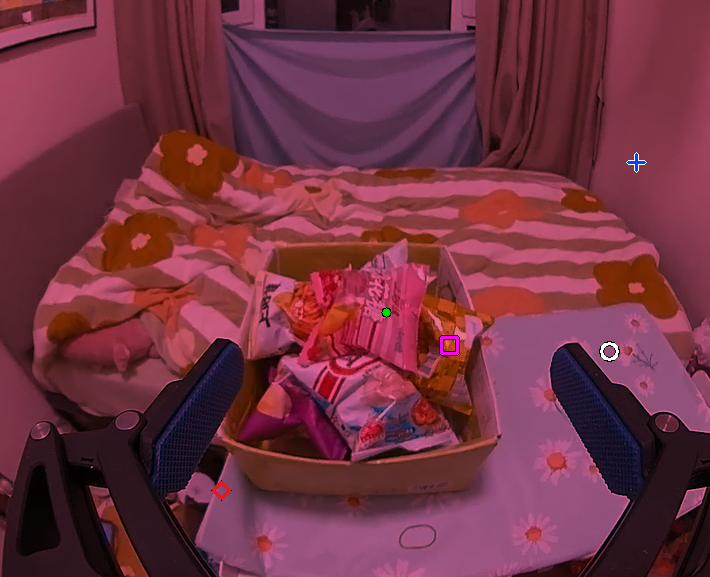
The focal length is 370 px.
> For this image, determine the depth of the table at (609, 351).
Approx. 18.1 in
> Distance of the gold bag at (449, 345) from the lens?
Approx. 13.1 in
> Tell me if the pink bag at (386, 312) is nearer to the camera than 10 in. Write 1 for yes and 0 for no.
0
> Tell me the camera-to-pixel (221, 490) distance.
Approx. 12.8 in
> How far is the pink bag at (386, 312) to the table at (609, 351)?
Approx. 15.5 in
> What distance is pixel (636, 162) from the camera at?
Approx. 41.3 in
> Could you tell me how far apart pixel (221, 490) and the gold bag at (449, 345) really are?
Approx. 11.1 in
